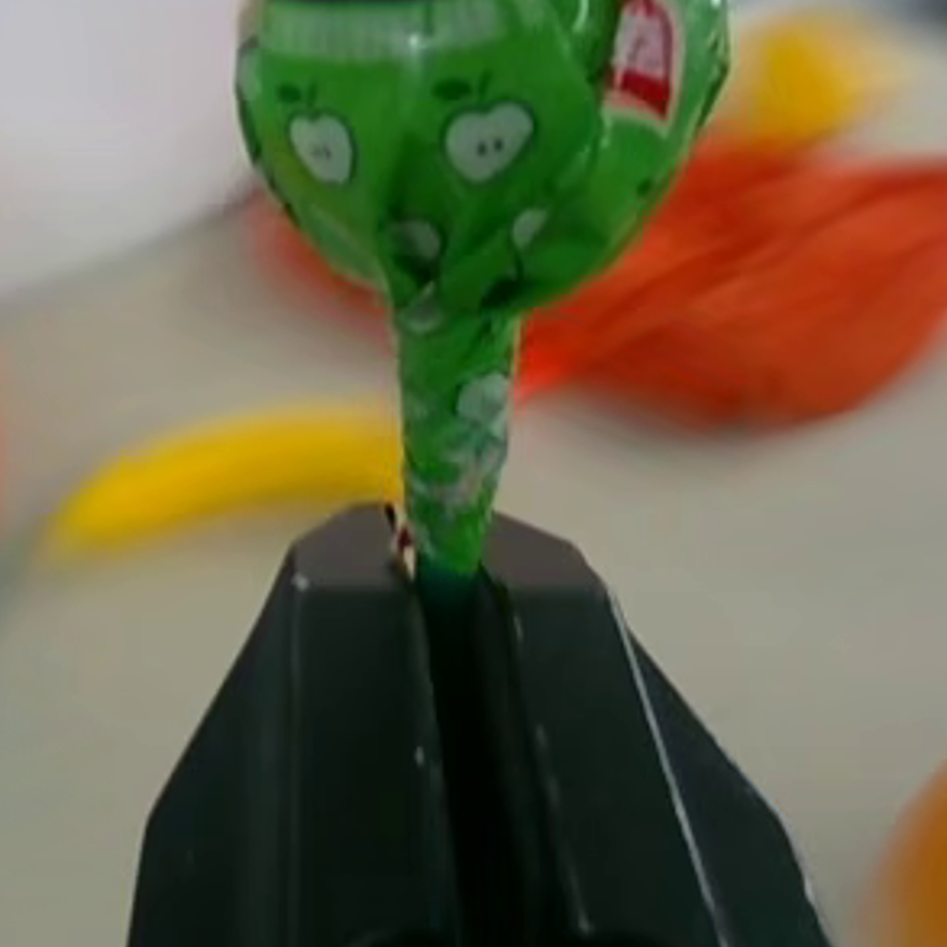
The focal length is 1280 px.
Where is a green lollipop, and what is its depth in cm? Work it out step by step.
Position in the image: (479, 75)
Edge pixels: (240, 57), (620, 251)
Size in pixels = √((620 − 240)² + (251 − 57)²) = 427 px
Real size ≈ 2.8 cm
Depth = focal length × real size / size in pixels = 1280 × 2.8 / 427 = 8.4 cm
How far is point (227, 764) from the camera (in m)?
0.07
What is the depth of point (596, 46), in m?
0.08
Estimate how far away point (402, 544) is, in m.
0.09
